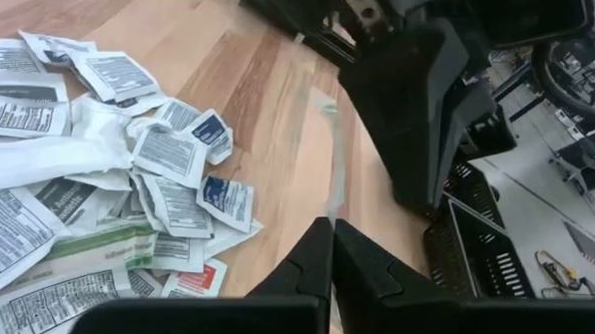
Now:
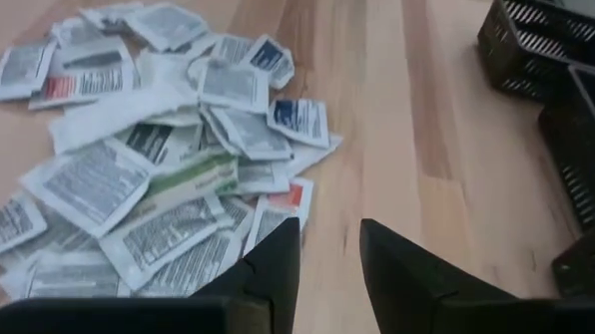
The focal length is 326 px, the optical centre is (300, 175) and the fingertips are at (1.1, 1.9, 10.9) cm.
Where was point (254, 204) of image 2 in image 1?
[162, 282]
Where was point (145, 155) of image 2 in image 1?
[56, 211]
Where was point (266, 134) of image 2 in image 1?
[192, 210]
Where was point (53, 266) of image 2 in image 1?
out of view
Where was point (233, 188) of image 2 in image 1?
[146, 263]
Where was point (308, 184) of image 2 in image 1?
[222, 268]
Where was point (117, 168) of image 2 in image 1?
[17, 223]
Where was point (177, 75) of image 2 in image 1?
[114, 130]
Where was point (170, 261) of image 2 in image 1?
out of view
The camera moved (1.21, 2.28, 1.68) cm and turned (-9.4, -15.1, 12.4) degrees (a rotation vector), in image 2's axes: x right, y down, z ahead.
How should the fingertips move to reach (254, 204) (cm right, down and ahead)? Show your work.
Match in image 1: (162, 282)
Lens distortion: small
Corrected for the turn = (162, 282) rotated by (9.4, 15.1, -12.4) degrees = (276, 236)
Parallax in y = 236 - 204 = 32 px
Pixels from centre = 236 - 175 = 61 px
Depth = (focal length × move down - pixels from centre × move ahead) / parallax = (326 × 2.28 - 61 × 1.68) / 32 = (743.28 - 102.48) / 32 = 640.8 / 32 = 20.0 cm
Right of the camera = (x - centre x) × depth / focal length = (254 - 300) × 20.0 / 326 = -2.8 cm
Down from the camera = (y - centre y) × depth / focal length = (204 - 175) × 20.0 / 326 = 1.8 cm
Offset = (right, down, depth) - fingertips = (-2.8, 1.8, 20.0) - (1.1, 1.9, 10.9) = (-3.9, -0.1, 9.1) cm
If I closed now, would that point be between the fingertips? no
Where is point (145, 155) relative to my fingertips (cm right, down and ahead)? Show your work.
Match in image 1: (56, 211)
Lens distortion: small
Corrected for the turn = (56, 211) rotated by (9.4, 15.1, -12.4) degrees = (178, 192)
Parallax in y = 192 - 155 = 37 px
Pixels from centre = 192 - 175 = 17 px
Depth = (focal length × move down - pixels from centre × move ahead) / parallax = (326 × 2.28 - 17 × 1.68) / 37 = (743.28 - 28.56) / 37 = 714.72 / 37 = 19.3 cm
Right of the camera = (x - centre x) × depth / focal length = (145 - 300) × 19.3 / 326 = -9.2 cm
Down from the camera = (y - centre y) × depth / focal length = (155 - 175) × 19.3 / 326 = -1.2 cm
Offset = (right, down, depth) - fingertips = (-9.2, -1.2, 19.3) - (1.1, 1.9, 10.9) = (-10.3, -3.1, 8.4) cm
If I closed now, would that point be between the fingertips? no
